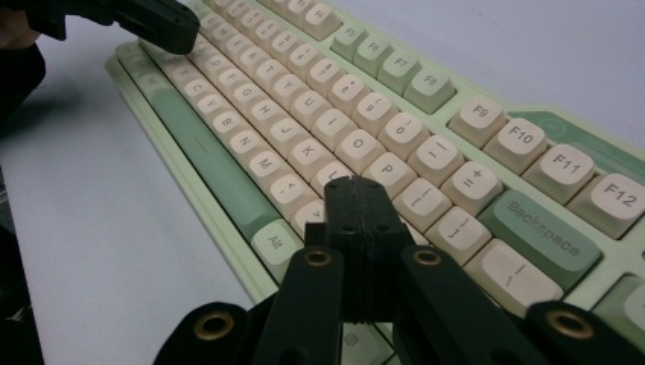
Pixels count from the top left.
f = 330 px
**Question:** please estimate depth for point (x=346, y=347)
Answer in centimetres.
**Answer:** Around 11.1 cm.

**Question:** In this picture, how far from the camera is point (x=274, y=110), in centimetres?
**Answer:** 17.3 cm from the camera.

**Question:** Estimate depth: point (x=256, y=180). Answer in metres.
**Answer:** 0.156 m from the camera.

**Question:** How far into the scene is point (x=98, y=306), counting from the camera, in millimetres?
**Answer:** It's about 164 mm away.

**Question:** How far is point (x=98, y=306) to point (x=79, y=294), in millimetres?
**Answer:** It's about 15 mm.

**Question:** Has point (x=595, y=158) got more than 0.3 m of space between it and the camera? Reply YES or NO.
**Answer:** NO

